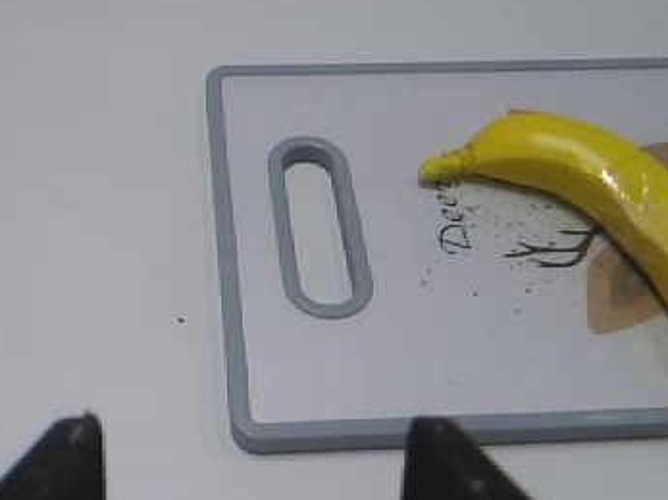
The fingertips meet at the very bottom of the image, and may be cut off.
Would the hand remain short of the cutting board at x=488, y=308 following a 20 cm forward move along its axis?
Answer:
yes
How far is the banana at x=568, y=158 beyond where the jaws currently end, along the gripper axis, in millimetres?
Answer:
334 mm
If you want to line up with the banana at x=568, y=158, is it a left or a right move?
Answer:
right
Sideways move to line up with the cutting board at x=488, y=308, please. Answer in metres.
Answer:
right by 0.108 m
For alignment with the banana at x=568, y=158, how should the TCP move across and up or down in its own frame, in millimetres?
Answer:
right by 152 mm, then down by 49 mm
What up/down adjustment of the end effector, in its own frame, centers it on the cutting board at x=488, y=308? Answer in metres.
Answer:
down by 0.106 m
